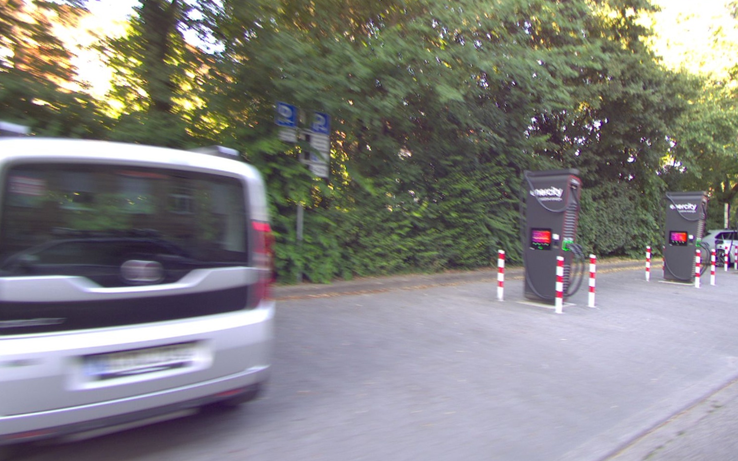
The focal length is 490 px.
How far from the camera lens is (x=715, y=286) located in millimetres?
11524

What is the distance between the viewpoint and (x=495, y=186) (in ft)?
43.4

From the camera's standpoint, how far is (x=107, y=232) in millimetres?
2868

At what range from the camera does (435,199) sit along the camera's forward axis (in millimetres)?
11794

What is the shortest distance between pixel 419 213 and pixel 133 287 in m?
8.39

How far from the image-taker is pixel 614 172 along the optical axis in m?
17.9

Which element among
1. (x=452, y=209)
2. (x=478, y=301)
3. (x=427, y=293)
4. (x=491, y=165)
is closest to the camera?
(x=478, y=301)

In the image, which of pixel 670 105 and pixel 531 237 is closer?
pixel 531 237

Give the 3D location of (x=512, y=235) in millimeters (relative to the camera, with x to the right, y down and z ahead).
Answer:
(4042, 130, 13530)

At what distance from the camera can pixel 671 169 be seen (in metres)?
20.6

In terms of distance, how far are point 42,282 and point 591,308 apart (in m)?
7.90

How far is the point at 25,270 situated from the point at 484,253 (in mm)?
11419

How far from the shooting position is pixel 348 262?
10.4 metres

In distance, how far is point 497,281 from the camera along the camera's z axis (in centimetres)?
1098

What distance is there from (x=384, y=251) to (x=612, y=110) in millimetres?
9730

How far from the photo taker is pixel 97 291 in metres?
2.71

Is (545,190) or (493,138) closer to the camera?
(545,190)

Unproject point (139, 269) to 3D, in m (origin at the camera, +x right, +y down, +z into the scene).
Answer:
(-1.30, 0.21, 2.84)

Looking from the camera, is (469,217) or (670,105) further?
(670,105)

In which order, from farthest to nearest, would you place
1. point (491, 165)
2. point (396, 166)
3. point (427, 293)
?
1. point (491, 165)
2. point (396, 166)
3. point (427, 293)

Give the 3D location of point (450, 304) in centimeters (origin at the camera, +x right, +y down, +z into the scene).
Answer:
(137, 119, 806)

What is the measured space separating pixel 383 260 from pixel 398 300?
209 centimetres

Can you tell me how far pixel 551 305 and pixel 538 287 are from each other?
1.73 feet
